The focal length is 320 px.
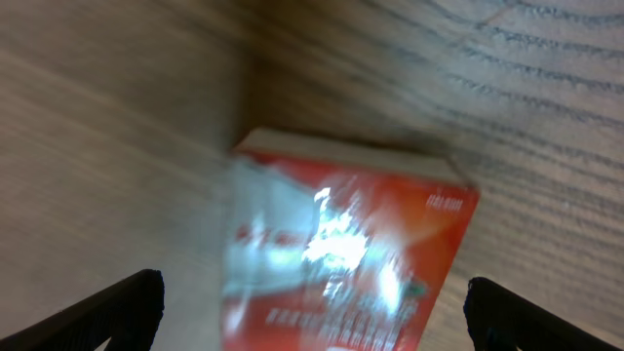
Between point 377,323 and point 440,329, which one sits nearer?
point 377,323

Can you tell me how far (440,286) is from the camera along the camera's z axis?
0.095 meters

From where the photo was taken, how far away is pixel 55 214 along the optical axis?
0.139 meters

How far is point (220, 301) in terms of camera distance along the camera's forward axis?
151mm

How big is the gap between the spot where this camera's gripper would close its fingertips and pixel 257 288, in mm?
21

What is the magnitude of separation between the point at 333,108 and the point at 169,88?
0.058 meters

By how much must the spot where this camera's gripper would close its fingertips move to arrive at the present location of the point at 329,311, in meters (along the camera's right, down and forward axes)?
(0.006, 0.012, 0.012)

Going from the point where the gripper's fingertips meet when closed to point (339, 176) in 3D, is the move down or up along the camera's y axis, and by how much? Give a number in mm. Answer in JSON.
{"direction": "up", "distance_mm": 34}

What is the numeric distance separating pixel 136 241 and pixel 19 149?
0.058 meters

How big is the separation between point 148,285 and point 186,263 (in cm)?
5.8

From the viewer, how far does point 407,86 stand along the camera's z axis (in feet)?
0.336

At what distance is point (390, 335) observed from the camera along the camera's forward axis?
0.108m

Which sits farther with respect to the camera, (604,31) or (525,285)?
(525,285)

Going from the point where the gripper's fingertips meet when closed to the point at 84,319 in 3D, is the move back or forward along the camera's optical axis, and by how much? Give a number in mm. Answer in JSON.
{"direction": "back", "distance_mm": 31}

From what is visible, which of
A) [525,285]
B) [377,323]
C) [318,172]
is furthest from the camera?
[525,285]

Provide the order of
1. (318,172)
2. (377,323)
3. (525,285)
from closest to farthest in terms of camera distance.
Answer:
(318,172) → (377,323) → (525,285)

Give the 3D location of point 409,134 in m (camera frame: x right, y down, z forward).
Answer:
(0.033, -0.015, 0.109)

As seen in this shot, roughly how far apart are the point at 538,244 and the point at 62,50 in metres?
0.188

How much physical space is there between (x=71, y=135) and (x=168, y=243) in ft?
0.188

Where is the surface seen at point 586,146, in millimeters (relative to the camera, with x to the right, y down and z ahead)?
(92, -10, 105)

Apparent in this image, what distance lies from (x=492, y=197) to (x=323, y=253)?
6.8 cm

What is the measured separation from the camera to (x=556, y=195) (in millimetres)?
113

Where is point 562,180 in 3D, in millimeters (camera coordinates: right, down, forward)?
(88, 1, 111)

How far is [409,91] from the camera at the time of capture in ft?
0.338

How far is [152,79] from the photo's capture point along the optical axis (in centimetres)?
10.9

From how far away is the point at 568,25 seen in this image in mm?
91

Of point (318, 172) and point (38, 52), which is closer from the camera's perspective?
point (318, 172)
